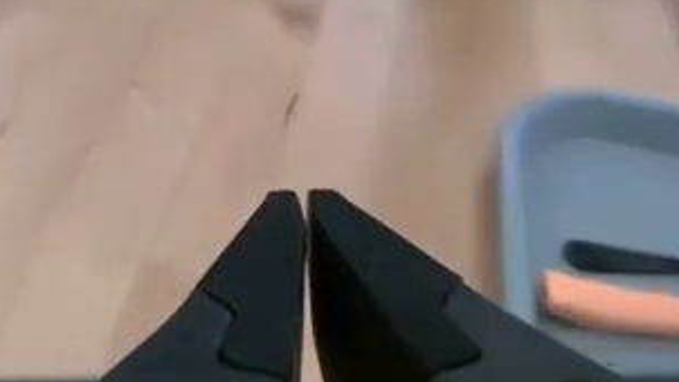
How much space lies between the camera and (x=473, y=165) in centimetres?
39.3

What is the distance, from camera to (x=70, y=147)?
0.351 metres

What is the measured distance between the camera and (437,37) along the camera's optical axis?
18.72 inches

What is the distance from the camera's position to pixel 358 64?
0.442m

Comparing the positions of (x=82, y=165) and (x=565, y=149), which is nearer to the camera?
(x=82, y=165)

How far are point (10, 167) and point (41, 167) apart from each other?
1.5cm

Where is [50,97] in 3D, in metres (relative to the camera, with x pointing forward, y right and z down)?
(0.375, -0.157, -0.050)

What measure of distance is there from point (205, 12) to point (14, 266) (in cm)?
22.3

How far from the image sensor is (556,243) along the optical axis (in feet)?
1.193

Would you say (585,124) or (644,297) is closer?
(644,297)

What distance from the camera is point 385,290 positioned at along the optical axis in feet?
0.252

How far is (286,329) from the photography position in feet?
0.219

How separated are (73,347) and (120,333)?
0.061 ft

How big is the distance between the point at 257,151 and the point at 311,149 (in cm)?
2.9

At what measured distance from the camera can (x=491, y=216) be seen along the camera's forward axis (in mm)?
369

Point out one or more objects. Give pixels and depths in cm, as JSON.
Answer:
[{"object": "fork", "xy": [655, 308], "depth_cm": 33.2}]

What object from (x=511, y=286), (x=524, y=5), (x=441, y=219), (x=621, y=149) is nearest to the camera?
(x=511, y=286)

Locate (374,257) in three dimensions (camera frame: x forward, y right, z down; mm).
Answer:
(84, 4, 7)
